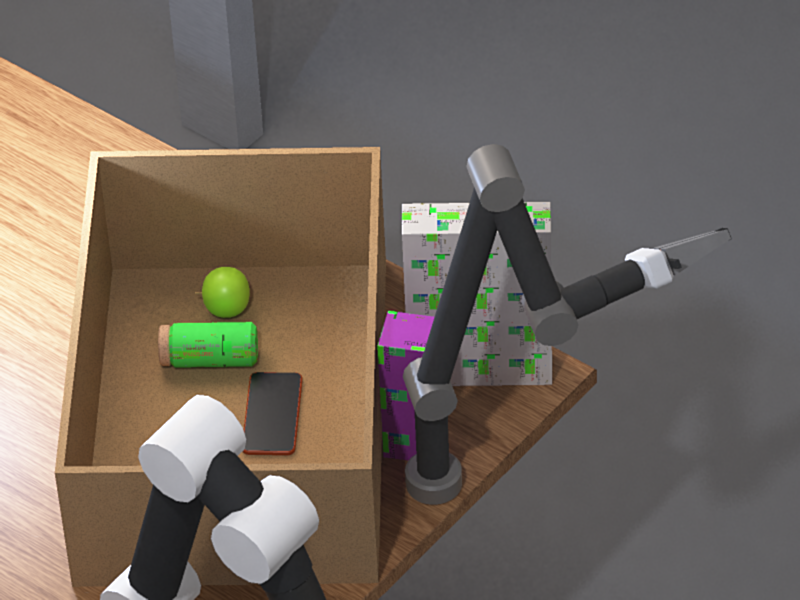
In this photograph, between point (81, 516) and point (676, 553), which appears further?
point (676, 553)

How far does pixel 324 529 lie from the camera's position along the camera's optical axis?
448.8 centimetres

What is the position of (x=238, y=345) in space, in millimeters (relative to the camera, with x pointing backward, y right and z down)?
(-4801, -221, 62)

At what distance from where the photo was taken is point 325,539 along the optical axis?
4.50m

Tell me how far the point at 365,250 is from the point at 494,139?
3.823ft

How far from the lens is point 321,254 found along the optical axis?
16.284ft

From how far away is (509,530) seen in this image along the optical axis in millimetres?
5443

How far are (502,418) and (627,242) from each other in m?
1.18

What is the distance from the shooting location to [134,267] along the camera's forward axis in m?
4.99

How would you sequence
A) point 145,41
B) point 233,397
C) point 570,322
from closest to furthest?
1. point 570,322
2. point 233,397
3. point 145,41

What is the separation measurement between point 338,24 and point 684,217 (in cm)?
79.2

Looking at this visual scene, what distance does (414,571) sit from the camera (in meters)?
5.39

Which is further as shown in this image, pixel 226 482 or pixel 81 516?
pixel 81 516

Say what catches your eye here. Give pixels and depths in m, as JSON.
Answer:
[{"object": "phone", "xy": [272, 413], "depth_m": 4.767}]

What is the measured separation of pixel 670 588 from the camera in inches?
210.56

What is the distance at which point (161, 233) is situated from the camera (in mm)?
4938

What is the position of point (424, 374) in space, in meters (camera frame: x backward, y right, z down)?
(-4.510, 0.032, 0.096)

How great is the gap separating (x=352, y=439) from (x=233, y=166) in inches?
16.61
